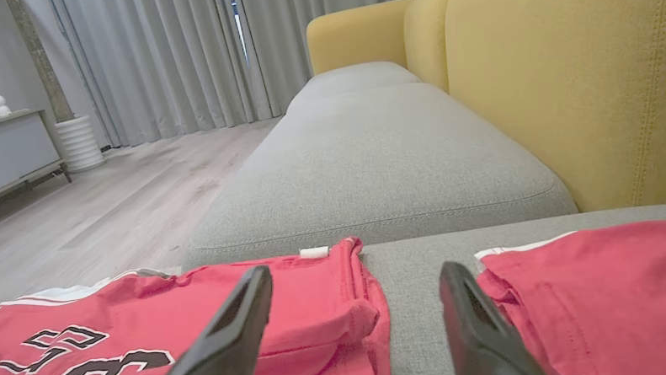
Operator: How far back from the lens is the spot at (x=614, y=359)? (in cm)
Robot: 15.4 cm
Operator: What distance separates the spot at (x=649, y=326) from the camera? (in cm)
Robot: 16.3 cm
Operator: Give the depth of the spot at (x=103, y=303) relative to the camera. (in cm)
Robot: 34.8 cm
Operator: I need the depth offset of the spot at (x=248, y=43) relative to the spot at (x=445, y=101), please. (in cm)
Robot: 249.6 cm
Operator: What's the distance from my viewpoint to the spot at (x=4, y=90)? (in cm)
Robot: 286.6 cm
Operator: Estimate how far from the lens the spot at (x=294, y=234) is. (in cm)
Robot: 54.8 cm
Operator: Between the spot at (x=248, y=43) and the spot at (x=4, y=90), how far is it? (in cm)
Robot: 171.4 cm
